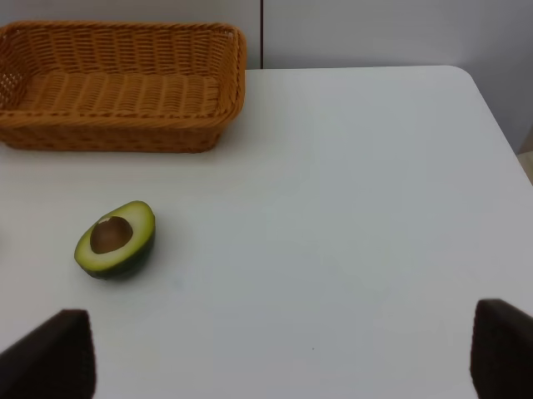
Approach-axis distance from fingertips to the avocado located at <117, 239>, please.
Options: 465 mm | 287 mm
287 mm

Is the target, the avocado located at <117, 239>, left or right of where the fingers are?
Options: right | left
left

